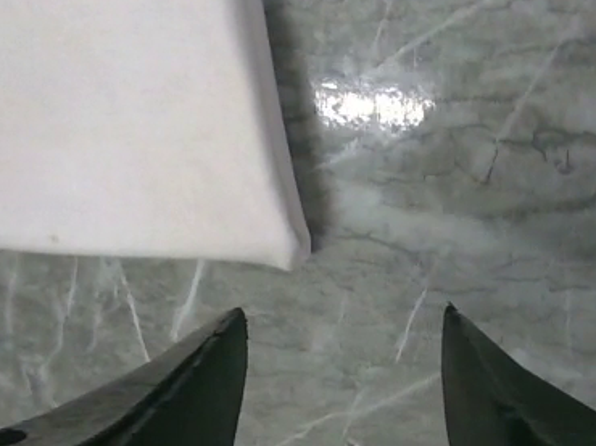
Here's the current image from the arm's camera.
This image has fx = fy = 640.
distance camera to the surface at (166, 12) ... 183 millimeters.
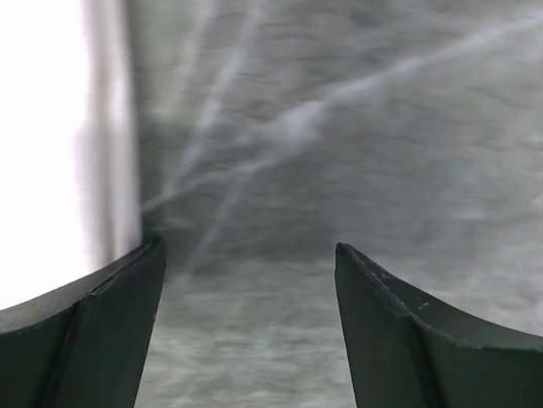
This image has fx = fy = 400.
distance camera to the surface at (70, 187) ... 135 millimeters.
